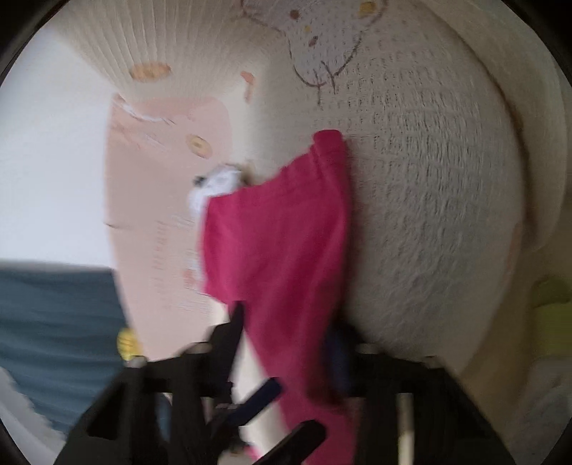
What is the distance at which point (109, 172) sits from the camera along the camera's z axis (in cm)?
45.9
